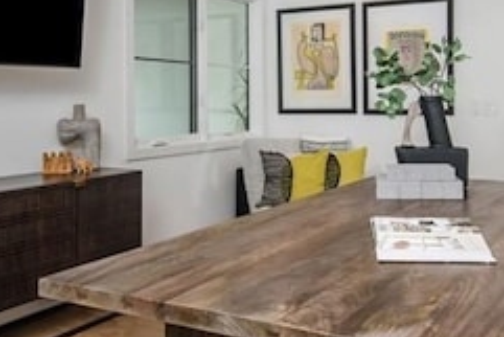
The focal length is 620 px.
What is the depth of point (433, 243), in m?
1.56
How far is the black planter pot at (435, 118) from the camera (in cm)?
250.0
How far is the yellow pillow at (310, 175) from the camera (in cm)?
389.1
